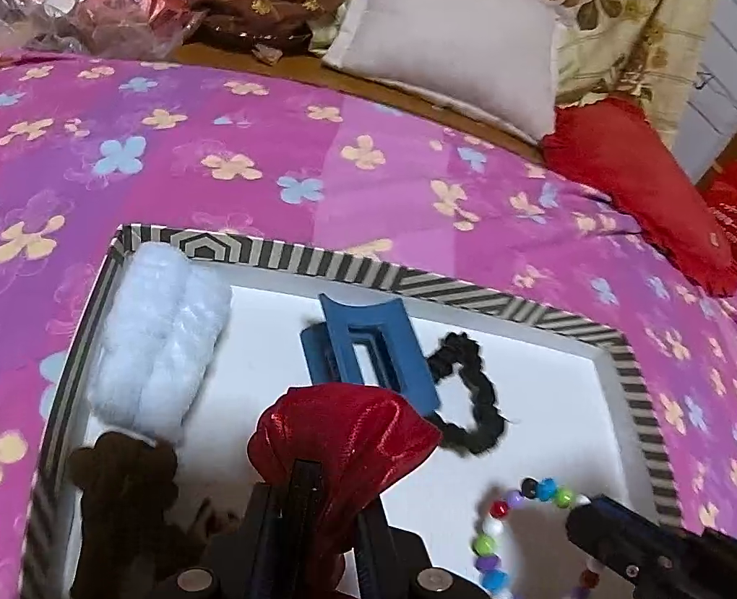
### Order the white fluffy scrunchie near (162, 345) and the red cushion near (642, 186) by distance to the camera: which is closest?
white fluffy scrunchie

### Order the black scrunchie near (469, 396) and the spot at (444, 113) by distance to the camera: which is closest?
black scrunchie near (469, 396)

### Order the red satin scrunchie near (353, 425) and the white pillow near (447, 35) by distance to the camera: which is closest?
red satin scrunchie

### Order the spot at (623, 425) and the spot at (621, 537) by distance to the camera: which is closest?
spot at (621, 537)

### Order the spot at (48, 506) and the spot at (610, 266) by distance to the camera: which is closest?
spot at (48, 506)

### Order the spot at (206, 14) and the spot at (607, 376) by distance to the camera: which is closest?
spot at (607, 376)

